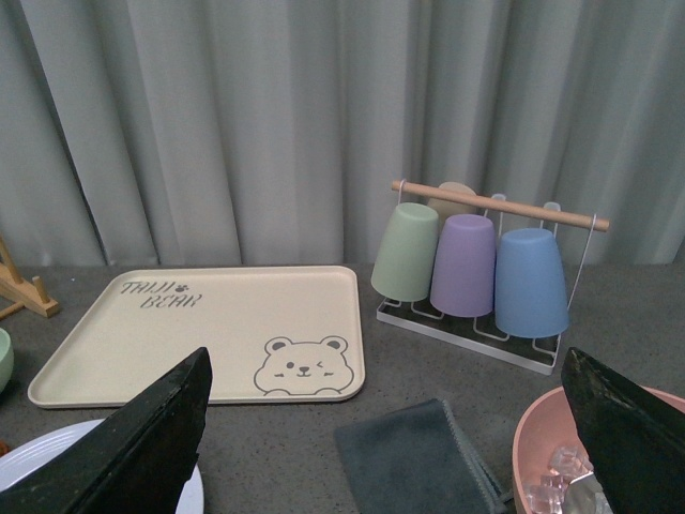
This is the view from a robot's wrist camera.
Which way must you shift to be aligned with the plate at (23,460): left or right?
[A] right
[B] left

B

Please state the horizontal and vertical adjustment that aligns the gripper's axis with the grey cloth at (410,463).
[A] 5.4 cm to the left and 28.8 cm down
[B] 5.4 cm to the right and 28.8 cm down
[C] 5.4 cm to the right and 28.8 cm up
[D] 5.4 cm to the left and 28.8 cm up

B

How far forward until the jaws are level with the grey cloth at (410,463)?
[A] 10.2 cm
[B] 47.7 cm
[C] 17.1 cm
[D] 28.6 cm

C

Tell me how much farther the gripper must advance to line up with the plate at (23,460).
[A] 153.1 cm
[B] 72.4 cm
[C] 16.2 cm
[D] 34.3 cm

C

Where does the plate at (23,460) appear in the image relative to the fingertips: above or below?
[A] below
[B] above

A

